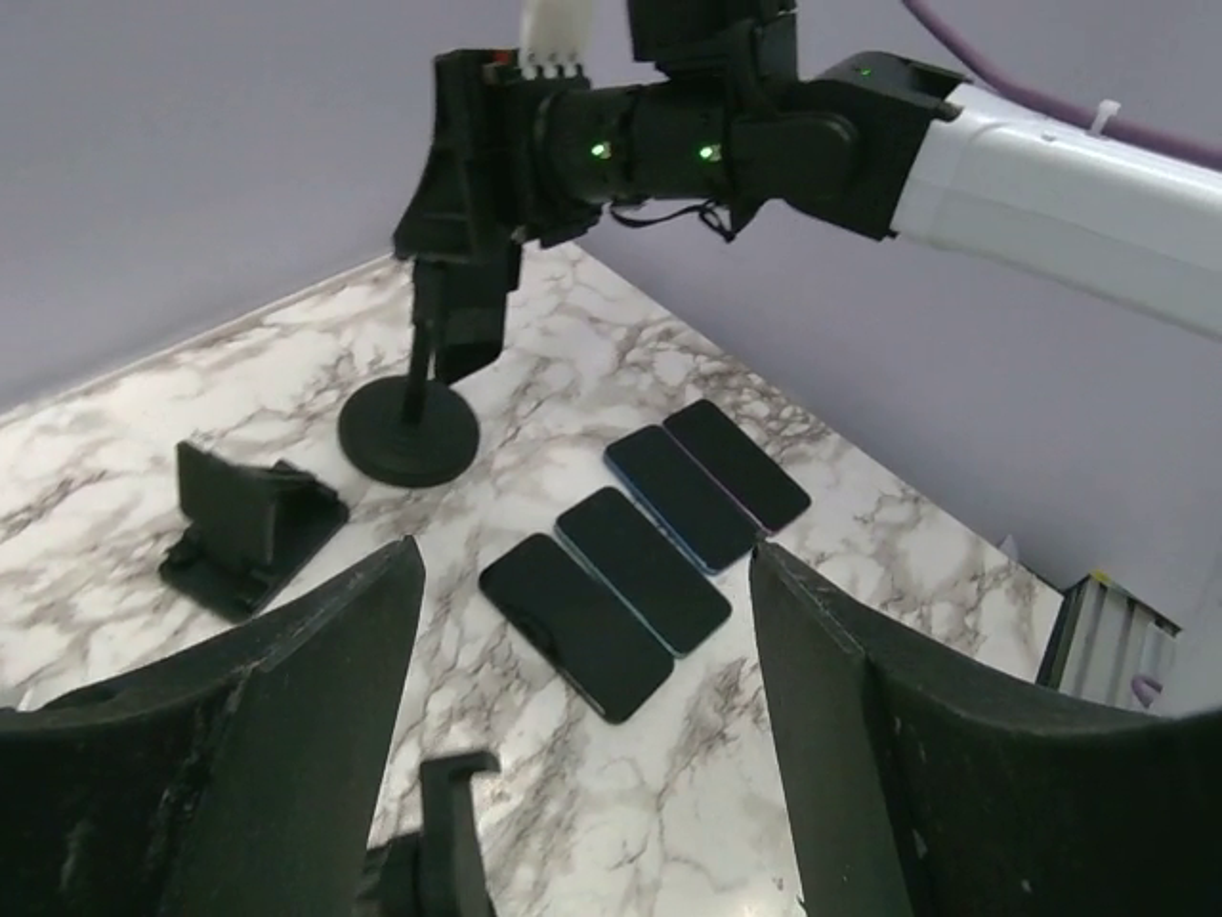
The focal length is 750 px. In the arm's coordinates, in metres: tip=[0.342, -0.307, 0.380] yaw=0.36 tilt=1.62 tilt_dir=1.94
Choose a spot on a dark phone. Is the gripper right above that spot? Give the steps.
Dark phone: pixel (558, 606)
Going straight down, the gripper lands at: (481, 811)
Offset right in the picture ≈ 0.057 m
Offset up in the picture ≈ 0.208 m
Picture right, in the arm's axes = (cos(yaw), sin(yaw)) = (cos(0.36), sin(0.36)) = (0.936, 0.352)
Picture up, in the arm's axes = (-sin(yaw), cos(yaw)) = (-0.352, 0.936)
Move = offset right × picture right + offset up × picture up = 0.057 × (0.936, 0.352) + 0.208 × (-0.352, 0.936) = (-0.020, 0.215) m
New position = tip + move = (0.342, -0.307) + (-0.020, 0.215) = (0.322, -0.092) m
Distance to move = √((-0.020)² + 0.215²) = 0.216 m
Lined up (within 0.02 m)? 0.216 ≥ 0.02, so no
